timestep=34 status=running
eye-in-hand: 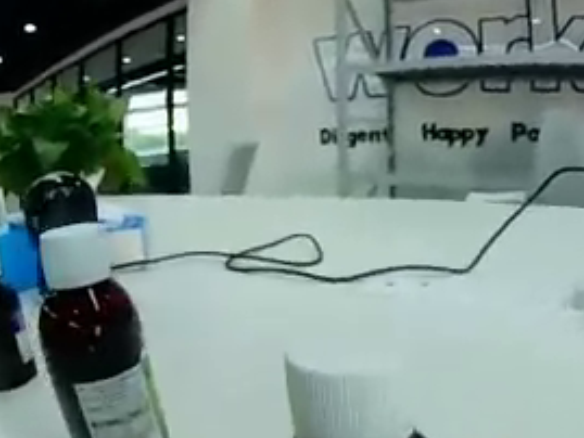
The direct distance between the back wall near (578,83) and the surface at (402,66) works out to 0.94 meters.
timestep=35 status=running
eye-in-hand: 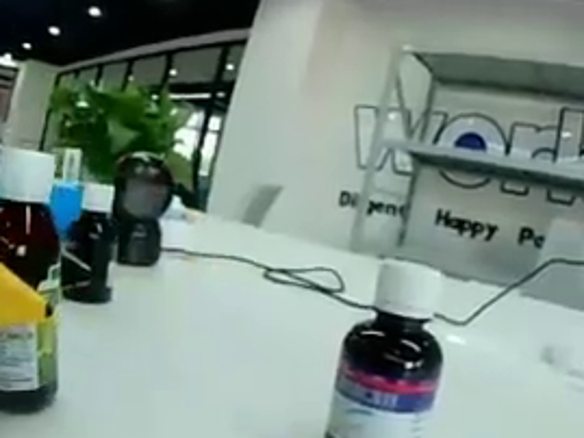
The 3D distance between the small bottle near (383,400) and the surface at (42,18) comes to 6.53 meters.
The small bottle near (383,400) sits 0.18 meters from the camera.
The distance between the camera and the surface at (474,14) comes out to 2.67 meters.
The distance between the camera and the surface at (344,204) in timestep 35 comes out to 3.07 meters.
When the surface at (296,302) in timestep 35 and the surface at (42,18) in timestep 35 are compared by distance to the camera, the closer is the surface at (296,302) in timestep 35.
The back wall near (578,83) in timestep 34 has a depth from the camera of 1.99 meters.
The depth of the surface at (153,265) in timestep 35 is 0.58 meters.
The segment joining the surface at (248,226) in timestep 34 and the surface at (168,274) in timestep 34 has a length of 0.27 meters.
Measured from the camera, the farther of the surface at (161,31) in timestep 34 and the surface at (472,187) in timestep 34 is the surface at (161,31) in timestep 34.
